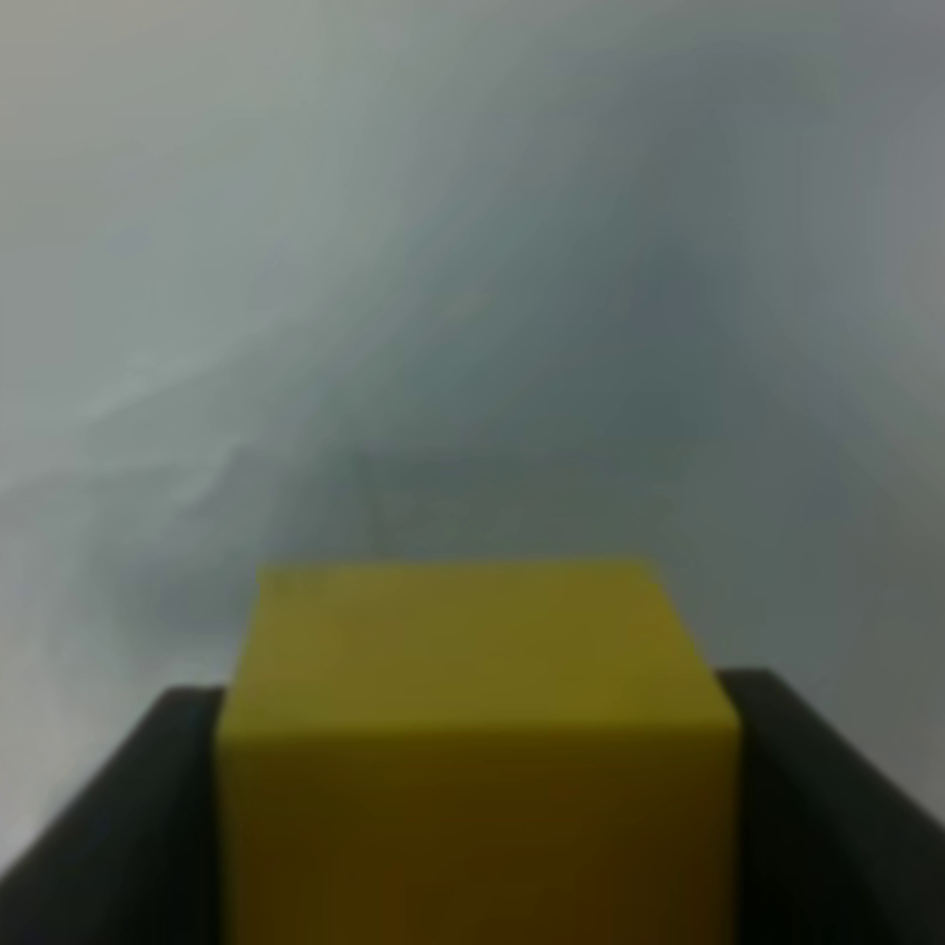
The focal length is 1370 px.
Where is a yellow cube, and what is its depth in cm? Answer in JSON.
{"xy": [473, 753], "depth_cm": 11.0}
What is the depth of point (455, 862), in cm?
11.0
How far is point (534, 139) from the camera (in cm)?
19.8
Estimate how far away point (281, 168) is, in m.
0.200
